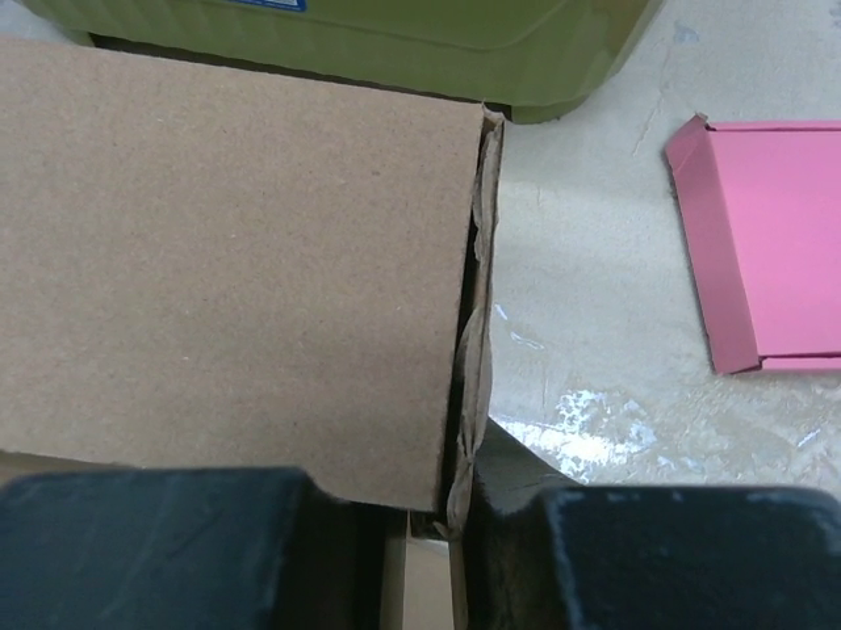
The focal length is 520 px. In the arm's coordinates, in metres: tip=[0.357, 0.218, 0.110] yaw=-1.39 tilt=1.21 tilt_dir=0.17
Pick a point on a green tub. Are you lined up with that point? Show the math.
Green tub: at (527, 55)
Where the gripper would land if it went straight down: (426, 385)
Offset right in the image ~ 0.045 m
Offset up in the image ~ 0.152 m
Image right, in the arm's axes = (cos(yaw), sin(yaw)) = (cos(-1.39), sin(-1.39)) = (0.180, -0.984)
Image up, in the arm's axes = (-sin(yaw), cos(yaw)) = (0.984, 0.180)
Move = offset right * image right + offset up * image up = 0.045 * (0.180, -0.984) + 0.152 * (0.984, 0.180) = (0.158, -0.017) m
New position = tip + move = (0.357, 0.218) + (0.158, -0.017) = (0.515, 0.201) m
Length of the move = sqrt(0.158**2 + (-0.017)**2) = 0.159 m
Lined up (within 0.02 m)? 0.159 >= 0.02, so no
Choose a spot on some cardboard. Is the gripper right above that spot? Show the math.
Cardboard: at (757, 184)
Where the gripper would land if it went straight down: (426, 385)
Offset right in the image ~ 0.164 m
Offset up in the image ~ 0.114 m
Image right, in the arm's axes = (cos(yaw), sin(yaw)) = (cos(-1.39), sin(-1.39)) = (0.180, -0.984)
Image up, in the arm's axes = (-sin(yaw), cos(yaw)) = (0.984, 0.180)
Move = offset right * image right + offset up * image up = 0.164 * (0.180, -0.984) + 0.114 * (0.984, 0.180) = (0.142, -0.141) m
New position = tip + move = (0.357, 0.218) + (0.142, -0.141) = (0.499, 0.077) m
Length of the move = sqrt(0.142**2 + (-0.141)**2) = 0.200 m
Lined up (within 0.02 m)? 0.200 >= 0.02, so no
